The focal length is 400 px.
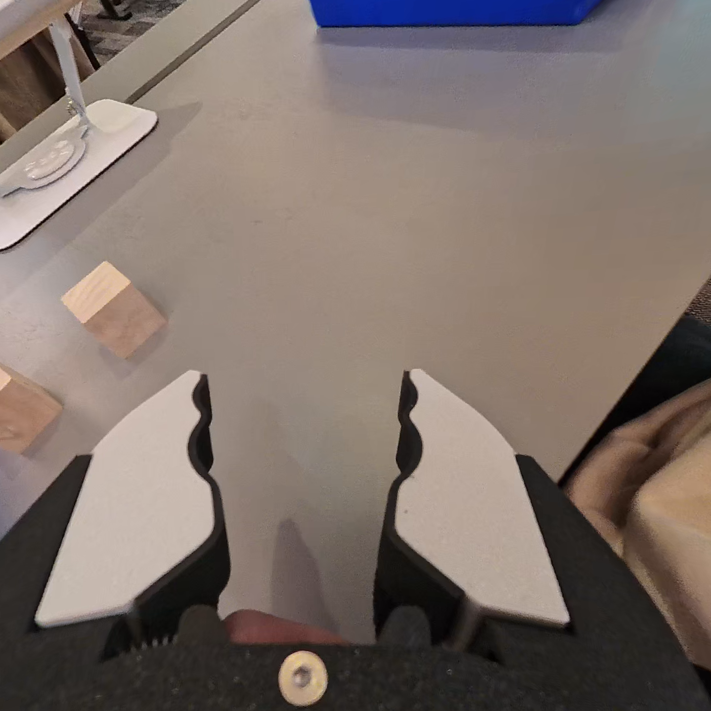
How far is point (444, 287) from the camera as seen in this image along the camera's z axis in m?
0.23

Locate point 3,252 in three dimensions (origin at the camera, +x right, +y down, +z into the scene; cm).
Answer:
(-35.0, -9.9, 36.9)

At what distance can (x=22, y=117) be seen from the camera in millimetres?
1167

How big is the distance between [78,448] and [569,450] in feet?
0.86

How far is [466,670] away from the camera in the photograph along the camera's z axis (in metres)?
0.05

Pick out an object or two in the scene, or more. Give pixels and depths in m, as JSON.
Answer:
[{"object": "grey table", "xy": [400, 184], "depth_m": 0.293}, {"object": "beige sleeve", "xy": [682, 517], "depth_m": 0.200}]

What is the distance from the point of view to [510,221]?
0.826ft

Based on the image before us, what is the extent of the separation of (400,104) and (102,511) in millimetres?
367

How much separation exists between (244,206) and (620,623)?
0.33m

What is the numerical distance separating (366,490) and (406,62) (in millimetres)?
372

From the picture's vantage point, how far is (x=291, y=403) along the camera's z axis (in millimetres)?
210

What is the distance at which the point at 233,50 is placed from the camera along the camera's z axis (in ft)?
1.63

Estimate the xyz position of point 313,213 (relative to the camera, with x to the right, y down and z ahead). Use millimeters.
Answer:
(-33, -97, 296)

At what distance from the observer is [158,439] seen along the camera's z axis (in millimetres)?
87

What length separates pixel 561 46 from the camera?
33.9 centimetres
